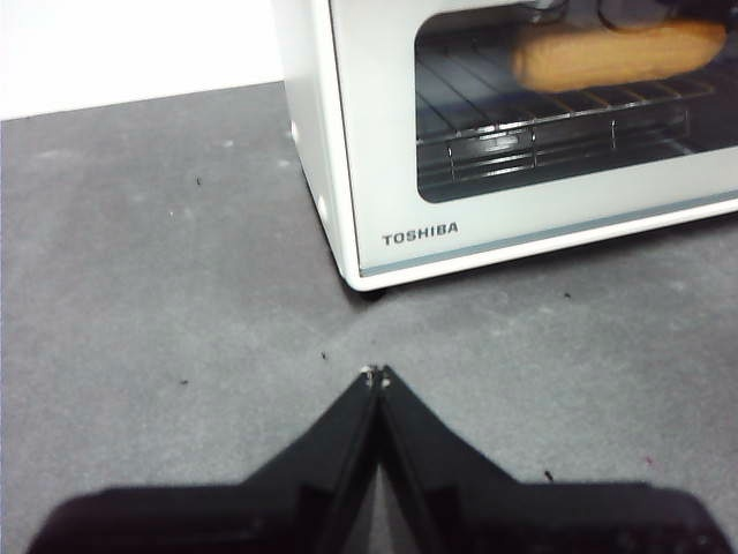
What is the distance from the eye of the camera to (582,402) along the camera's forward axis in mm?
240

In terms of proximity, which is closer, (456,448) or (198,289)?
(456,448)

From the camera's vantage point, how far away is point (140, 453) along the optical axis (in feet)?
0.769

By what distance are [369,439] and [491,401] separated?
154 millimetres

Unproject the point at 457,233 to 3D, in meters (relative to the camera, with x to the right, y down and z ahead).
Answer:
(0.041, -0.023, 0.272)

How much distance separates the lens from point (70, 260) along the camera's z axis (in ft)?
1.193

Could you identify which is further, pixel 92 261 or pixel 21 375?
pixel 92 261

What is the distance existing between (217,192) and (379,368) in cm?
24.3

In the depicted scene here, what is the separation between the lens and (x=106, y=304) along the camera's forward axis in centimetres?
32.1

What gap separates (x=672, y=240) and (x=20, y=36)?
2.196 feet

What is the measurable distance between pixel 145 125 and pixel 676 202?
0.519 meters

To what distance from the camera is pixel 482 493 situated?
2.19 inches

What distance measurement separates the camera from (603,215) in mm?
290

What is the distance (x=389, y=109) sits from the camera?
22.2cm

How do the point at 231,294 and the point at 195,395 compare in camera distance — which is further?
the point at 231,294

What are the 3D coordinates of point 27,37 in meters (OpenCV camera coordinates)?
(-0.384, -0.264, 0.572)

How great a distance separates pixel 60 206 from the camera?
43.0 cm

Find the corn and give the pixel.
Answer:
(620, 54)
